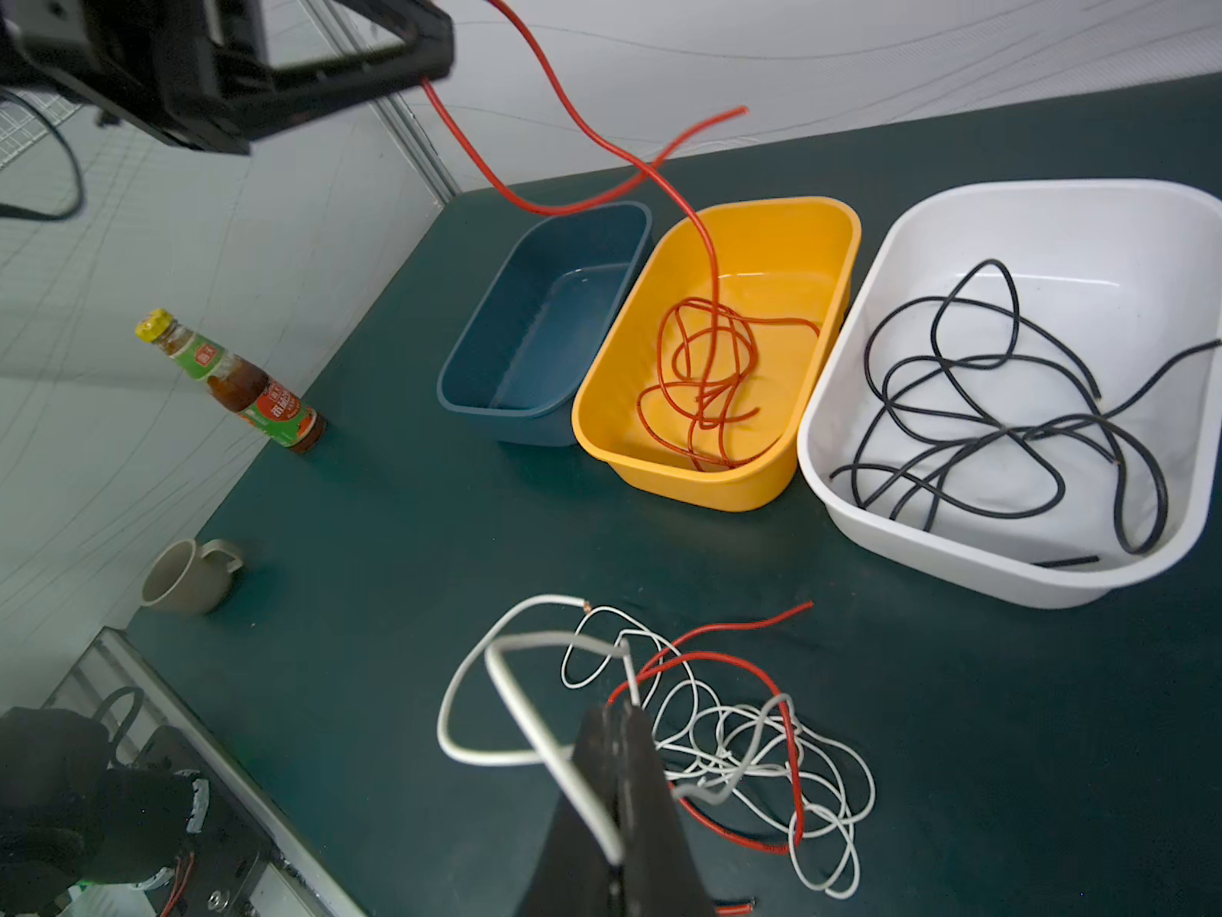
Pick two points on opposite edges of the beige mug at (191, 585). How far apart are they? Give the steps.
Real size ≈ 6.9 cm
Opposite edges: (189, 614), (195, 540)
Size in pixels = √((195 - 189)² + (614 - 540)²) = 74 px
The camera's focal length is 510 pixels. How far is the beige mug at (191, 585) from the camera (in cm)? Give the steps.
Depth = focal length × real size / size in pixels = 510 × 6.9 / 74 = 47.6 cm
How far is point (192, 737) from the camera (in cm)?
44.0
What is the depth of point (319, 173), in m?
0.710
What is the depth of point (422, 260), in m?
0.787
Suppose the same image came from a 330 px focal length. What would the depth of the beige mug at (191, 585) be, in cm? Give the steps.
Depth = focal length × real size / size in pixels = 330 × 6.9 / 74 = 30.8 cm
